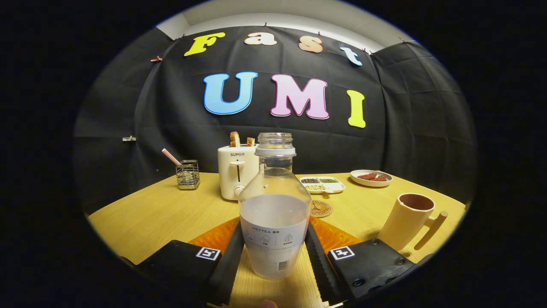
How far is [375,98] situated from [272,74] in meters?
0.83

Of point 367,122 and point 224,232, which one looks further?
point 367,122

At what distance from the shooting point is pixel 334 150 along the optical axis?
79.6 centimetres

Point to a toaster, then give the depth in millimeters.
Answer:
[237,173], 342 millimeters

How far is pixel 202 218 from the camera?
26.7cm

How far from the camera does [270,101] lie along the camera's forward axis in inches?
27.01

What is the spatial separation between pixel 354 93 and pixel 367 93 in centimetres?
16.7

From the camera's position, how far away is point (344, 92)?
2.494ft

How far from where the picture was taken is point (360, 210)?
0.983ft

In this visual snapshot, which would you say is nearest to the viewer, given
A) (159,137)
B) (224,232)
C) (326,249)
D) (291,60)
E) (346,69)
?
(326,249)

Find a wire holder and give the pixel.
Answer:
(188, 174)

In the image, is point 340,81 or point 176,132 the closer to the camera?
point 176,132

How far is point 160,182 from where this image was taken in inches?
18.51

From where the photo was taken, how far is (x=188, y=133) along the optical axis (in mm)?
625

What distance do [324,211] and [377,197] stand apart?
0.21 meters

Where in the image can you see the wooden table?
(149, 214)

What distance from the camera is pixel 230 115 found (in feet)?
2.17

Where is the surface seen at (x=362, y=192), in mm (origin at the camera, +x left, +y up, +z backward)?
(-290, -129, -409)

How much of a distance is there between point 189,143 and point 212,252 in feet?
2.41

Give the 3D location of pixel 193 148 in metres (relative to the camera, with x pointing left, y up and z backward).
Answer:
(0.448, 0.066, -0.644)
